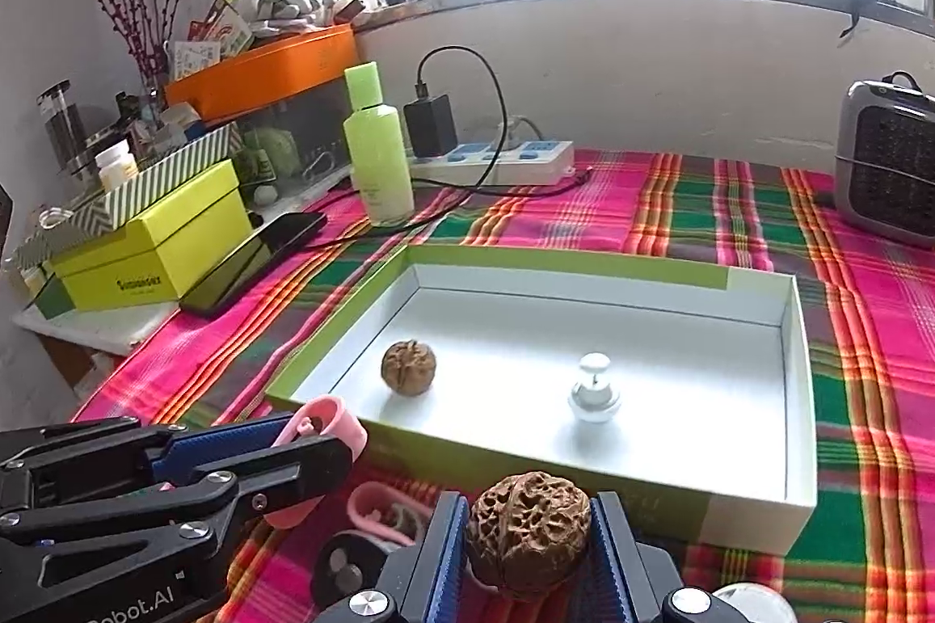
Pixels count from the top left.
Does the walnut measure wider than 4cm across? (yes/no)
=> no
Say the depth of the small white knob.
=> I'd say 21.5cm.
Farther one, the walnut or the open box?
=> The open box is the more distant one.
